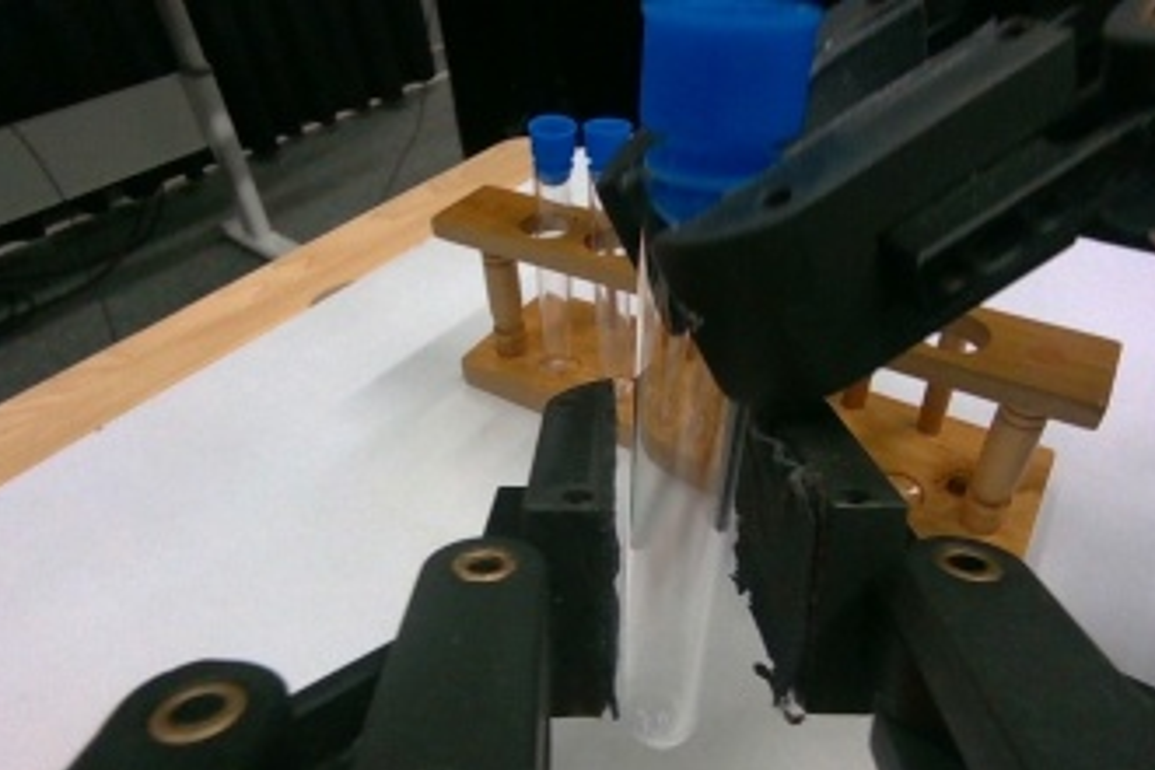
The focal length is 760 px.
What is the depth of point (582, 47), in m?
1.231
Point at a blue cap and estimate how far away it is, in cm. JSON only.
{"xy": [729, 47], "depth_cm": 6.5}
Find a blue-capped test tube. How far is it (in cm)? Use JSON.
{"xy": [554, 131], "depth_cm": 26.1}
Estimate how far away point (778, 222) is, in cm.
6.5
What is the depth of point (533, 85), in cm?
134.3
